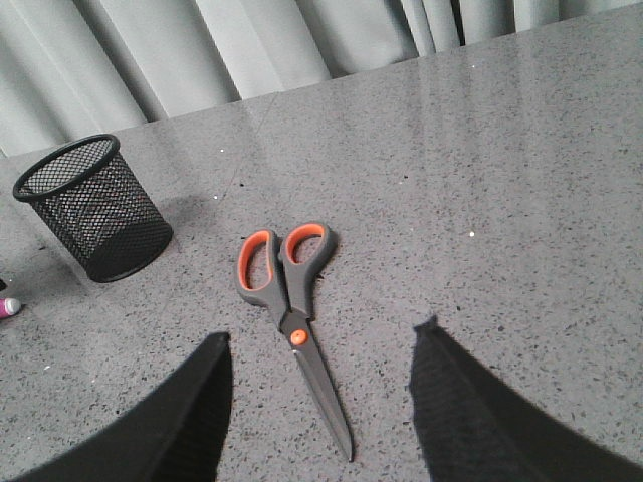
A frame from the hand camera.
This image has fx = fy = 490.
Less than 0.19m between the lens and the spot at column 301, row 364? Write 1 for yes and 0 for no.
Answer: 0
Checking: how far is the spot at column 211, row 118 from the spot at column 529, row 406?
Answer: 62.8cm.
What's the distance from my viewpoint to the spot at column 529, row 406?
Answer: 7.9cm.
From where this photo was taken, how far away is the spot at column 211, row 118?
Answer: 65.3cm.
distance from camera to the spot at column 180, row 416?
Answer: 7.7cm.
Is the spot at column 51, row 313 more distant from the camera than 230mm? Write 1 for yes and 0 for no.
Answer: 1
